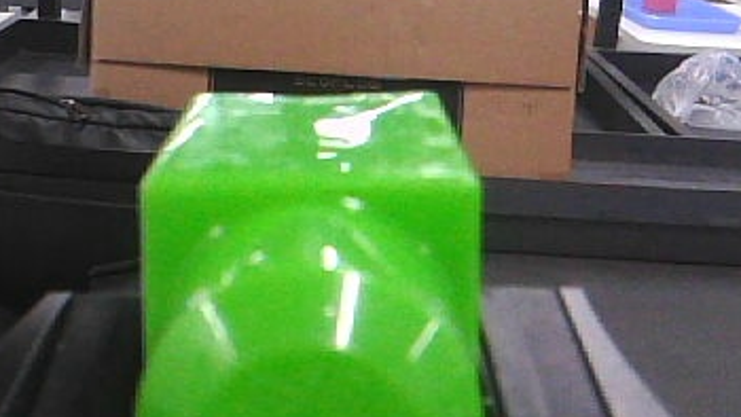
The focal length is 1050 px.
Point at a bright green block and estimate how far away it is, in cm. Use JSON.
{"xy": [312, 415], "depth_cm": 7.9}
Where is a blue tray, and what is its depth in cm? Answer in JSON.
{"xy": [693, 22], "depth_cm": 214.6}
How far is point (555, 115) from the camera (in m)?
0.975
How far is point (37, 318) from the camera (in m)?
0.099
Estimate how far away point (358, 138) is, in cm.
9.9
